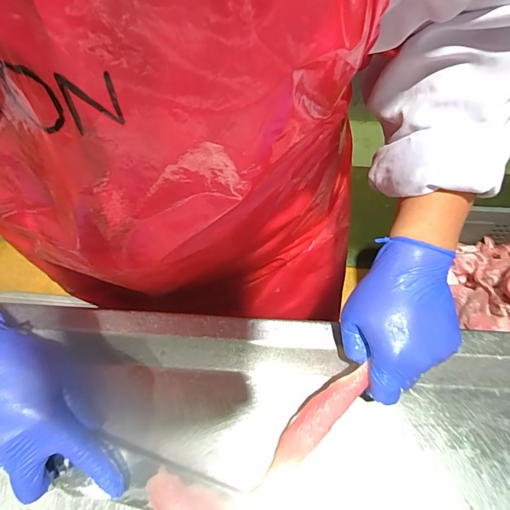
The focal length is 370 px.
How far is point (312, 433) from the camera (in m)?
0.309
